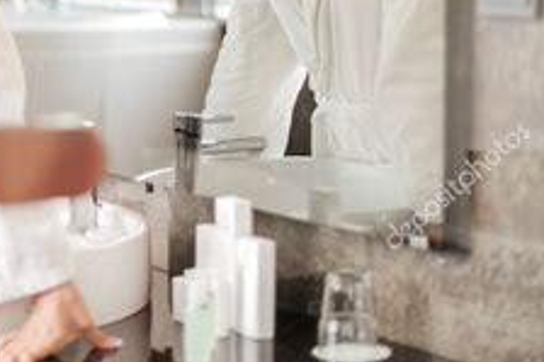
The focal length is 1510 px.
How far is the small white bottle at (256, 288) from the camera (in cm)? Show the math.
Edges: (256, 236), (254, 339)
Physical size: about 8.1 cm
Apparent size = sqrt((256 - 254)^2 + (339 - 236)^2) = 103 px
Depth = focal length * physical size / apparent size = 1510 * 8.1 / 103 = 118.7 cm
